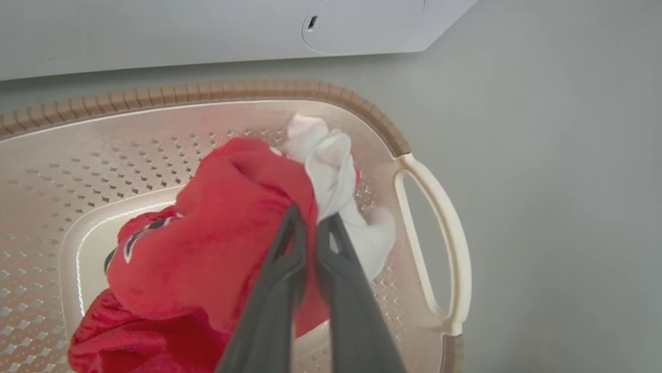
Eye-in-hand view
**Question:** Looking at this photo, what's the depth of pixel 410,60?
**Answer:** approx. 416 mm

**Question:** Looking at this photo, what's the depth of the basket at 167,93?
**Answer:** approx. 184 mm

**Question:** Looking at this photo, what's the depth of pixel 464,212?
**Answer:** approx. 402 mm

